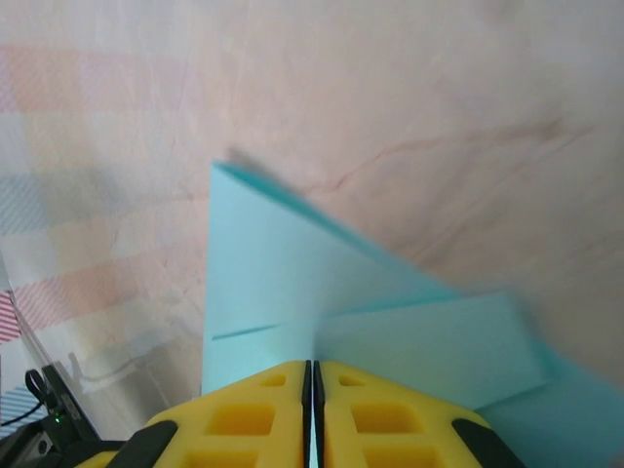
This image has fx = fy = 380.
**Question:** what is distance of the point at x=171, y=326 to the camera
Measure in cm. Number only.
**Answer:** 15.6

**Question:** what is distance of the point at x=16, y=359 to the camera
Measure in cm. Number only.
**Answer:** 62.0

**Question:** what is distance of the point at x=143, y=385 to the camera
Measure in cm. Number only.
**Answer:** 20.6

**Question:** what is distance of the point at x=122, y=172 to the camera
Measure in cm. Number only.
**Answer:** 15.2

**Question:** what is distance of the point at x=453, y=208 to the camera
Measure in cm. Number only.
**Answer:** 6.1

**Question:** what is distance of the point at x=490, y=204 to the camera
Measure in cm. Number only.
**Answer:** 5.7

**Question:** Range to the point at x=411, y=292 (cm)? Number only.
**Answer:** 7.0

